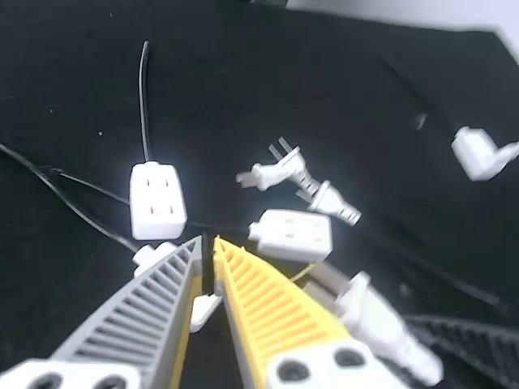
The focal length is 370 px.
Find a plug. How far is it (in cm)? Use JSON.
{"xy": [157, 207], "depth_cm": 22.3}
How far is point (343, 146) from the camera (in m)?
0.336
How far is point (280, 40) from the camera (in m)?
0.392
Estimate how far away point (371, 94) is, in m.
0.390
